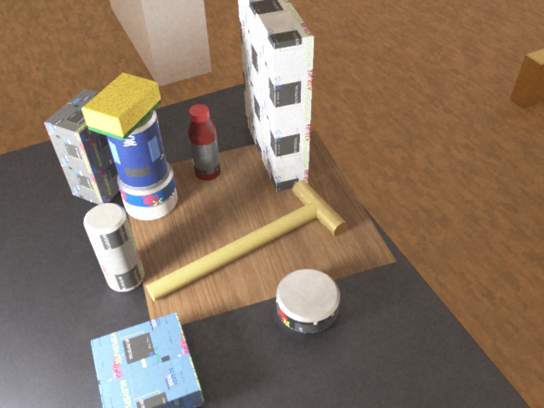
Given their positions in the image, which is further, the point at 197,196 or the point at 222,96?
the point at 222,96

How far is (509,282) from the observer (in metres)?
1.642

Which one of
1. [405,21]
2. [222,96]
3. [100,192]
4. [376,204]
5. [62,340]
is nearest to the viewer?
[62,340]

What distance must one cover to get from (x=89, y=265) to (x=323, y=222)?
1.167ft

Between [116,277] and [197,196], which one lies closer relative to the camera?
[116,277]

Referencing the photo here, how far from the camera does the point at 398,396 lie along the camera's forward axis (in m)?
0.672

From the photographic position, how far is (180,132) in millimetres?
1024

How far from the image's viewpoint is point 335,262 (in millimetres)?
812

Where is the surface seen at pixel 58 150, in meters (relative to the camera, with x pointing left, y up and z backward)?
(0.326, 0.081, -0.842)

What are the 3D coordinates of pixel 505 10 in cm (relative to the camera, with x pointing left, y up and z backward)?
(-116.5, 96.6, -275.5)

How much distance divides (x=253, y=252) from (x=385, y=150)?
133.8 centimetres

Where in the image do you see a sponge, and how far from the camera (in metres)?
(121, 106), 0.722 metres

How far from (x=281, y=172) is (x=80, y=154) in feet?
1.012

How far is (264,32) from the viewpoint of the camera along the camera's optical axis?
74.4cm

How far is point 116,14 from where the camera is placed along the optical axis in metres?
2.734

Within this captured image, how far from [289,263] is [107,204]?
0.272 metres

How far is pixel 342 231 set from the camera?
0.845 meters

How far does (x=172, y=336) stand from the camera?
2.252ft
